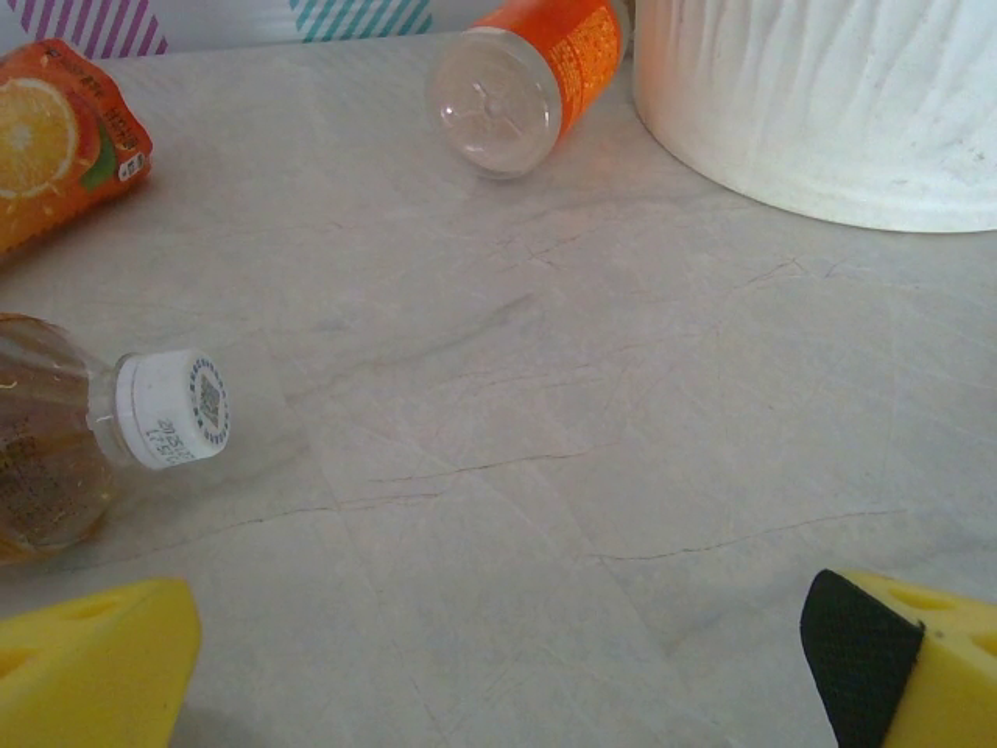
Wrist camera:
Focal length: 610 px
**If this photo were flipped top to bottom, which half would the white cap @ <172, 398> appear in, right or left?
a. right
b. left**
b. left

**Drawing a vertical line through the white cap @ <172, 398>, how many of the orange-juice bottle @ <527, 69> and the white cap @ <172, 398> lie strictly to its right in the picture: one or none?
a. one
b. none**
a. one

**If you swept your eyes down from the top edge of the picture, which of the orange-juice bottle @ <527, 69> or the white cap @ <172, 398> would you come to first?
a. the orange-juice bottle
b. the white cap**
a. the orange-juice bottle

**Would a depth camera at this viewpoint give the orange-juice bottle @ <527, 69> a lesser depth reading than the white cap @ <172, 398>?
a. no
b. yes**
a. no

**If the orange-juice bottle @ <527, 69> and the white cap @ <172, 398> swapped places, would the orange-juice bottle @ <527, 69> end up farther from the camera than it is now?
a. yes
b. no**
b. no

